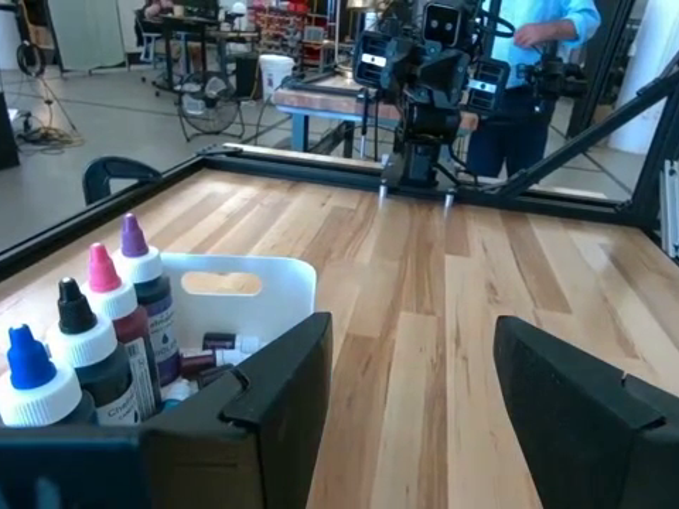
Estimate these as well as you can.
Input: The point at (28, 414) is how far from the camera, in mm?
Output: 190 mm or so.
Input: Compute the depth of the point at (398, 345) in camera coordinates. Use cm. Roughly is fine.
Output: I'd say 40 cm.
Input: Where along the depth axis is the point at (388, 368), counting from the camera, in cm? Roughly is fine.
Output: Estimated at 37 cm.
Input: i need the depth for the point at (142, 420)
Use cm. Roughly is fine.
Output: About 28 cm.
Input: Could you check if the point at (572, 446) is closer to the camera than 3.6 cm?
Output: No
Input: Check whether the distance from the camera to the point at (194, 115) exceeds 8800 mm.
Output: No
